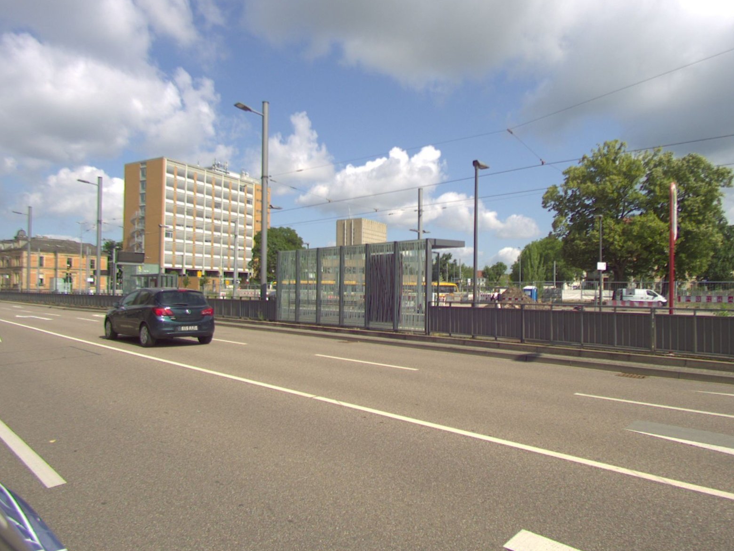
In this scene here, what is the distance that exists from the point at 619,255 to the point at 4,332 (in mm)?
56811

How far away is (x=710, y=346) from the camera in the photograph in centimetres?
850

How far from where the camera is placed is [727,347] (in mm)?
8303

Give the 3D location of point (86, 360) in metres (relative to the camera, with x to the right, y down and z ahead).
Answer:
(-5.80, 1.71, 10.08)

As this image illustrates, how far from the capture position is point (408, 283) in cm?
1365

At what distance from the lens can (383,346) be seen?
13.5 metres

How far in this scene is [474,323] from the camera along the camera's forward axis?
1217cm

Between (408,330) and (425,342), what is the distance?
3.81 ft

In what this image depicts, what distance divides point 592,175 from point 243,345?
60884 mm

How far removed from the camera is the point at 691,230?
51.8 m

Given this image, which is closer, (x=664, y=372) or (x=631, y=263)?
(x=664, y=372)

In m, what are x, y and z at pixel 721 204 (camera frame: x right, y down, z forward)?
(41.14, -7.99, 52.44)

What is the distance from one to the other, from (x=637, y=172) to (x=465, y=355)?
56.1 m

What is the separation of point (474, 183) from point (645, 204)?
5550 centimetres

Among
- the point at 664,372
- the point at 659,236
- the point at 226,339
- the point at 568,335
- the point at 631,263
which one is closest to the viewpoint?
the point at 664,372

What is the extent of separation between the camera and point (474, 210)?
1228 centimetres

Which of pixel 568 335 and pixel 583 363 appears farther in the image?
pixel 568 335

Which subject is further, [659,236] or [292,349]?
[659,236]

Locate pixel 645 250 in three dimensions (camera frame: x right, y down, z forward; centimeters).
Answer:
(3397, -301, 5557)

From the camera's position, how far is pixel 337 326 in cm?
1760

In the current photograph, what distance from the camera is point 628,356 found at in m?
9.38

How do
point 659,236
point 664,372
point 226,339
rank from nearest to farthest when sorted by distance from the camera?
point 664,372
point 226,339
point 659,236

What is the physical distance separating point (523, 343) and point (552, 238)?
53369 millimetres
